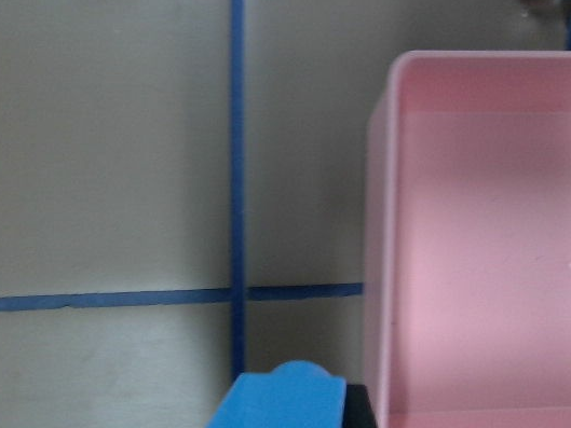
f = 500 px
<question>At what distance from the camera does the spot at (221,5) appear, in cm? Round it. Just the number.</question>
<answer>36</answer>
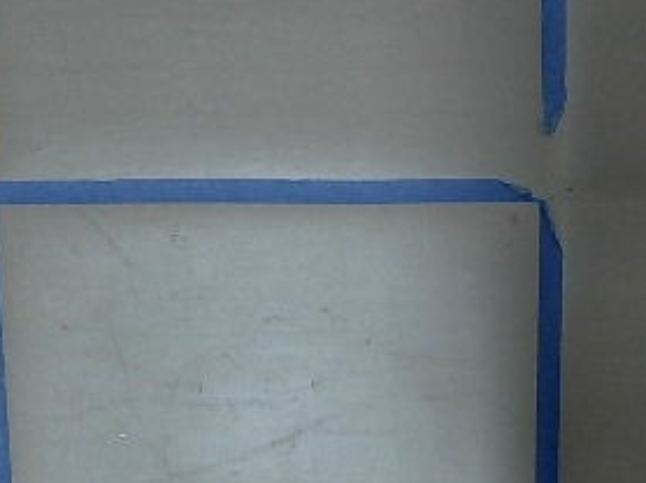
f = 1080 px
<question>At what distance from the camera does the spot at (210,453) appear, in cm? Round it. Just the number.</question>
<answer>48</answer>
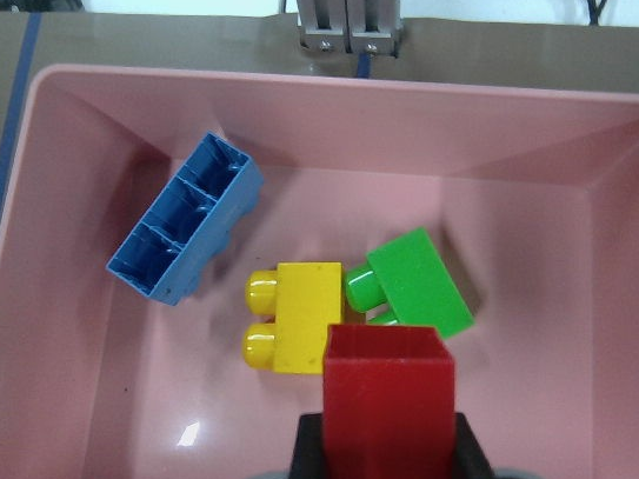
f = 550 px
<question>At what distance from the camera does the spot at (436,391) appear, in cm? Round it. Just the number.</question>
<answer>12</answer>
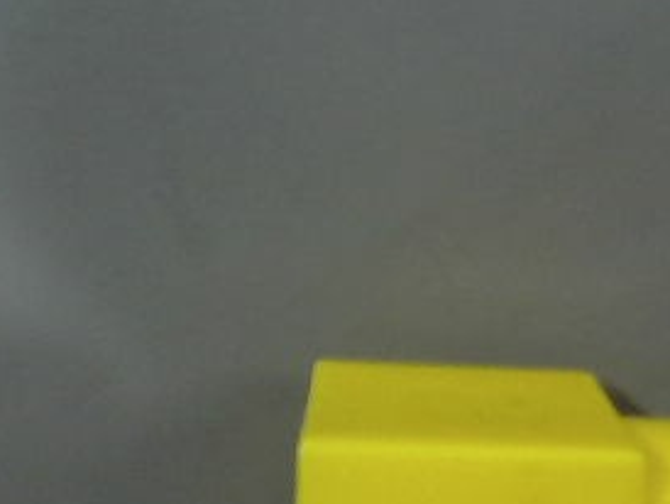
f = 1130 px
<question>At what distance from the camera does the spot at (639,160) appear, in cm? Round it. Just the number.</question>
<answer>15</answer>
